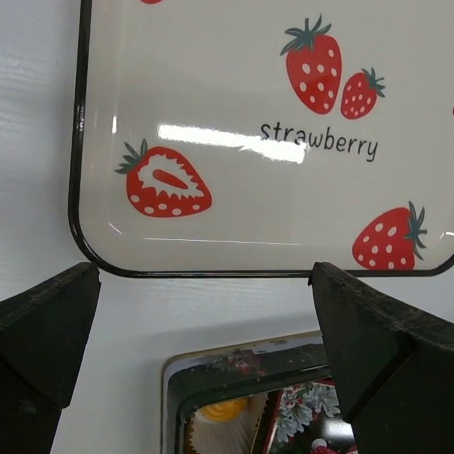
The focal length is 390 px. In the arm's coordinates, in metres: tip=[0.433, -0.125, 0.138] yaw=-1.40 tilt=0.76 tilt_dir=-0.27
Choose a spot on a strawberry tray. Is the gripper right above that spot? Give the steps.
Strawberry tray: pixel (271, 128)
Where the gripper would land: (144, 215)
Offset right in the image ≈ 0.092 m
Offset up in the image ≈ 0.055 m
Image right, in the arm's axes = (cos(yaw), sin(yaw)) = (cos(-1.40), sin(-1.40)) = (0.170, -0.985)
Image up, in the arm's axes = (-sin(yaw), cos(yaw)) = (0.985, 0.170)
Move = offset right × image right + offset up × image up = 0.092 × (0.170, -0.985) + 0.055 × (0.985, 0.170) = (0.070, -0.081) m
Goal = tip + move = (0.433, -0.125) + (0.070, -0.081) = (0.503, -0.206) m
Distance to move = √(0.070² + (-0.081)²) = 0.107 m
Lined up (within 0.02 m)? 0.107 ≥ 0.02, so no
